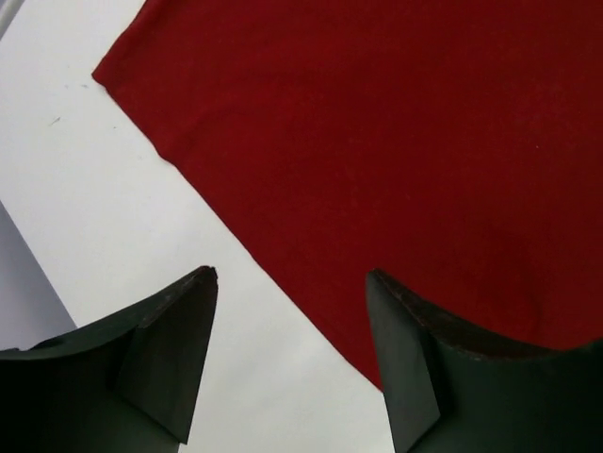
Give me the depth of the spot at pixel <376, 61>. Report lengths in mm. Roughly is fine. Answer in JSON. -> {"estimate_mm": 274}
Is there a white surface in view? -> Yes, there is a white surface in view.
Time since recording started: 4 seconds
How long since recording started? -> It has been 4 seconds since recording started.
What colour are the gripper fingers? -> Black
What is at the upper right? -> A dark red cloth
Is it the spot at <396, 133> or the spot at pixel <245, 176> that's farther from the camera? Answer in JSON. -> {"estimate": "spot at pixel <245, 176>"}
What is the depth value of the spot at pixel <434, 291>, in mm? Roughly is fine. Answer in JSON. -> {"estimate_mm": 263}
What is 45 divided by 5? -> Nine
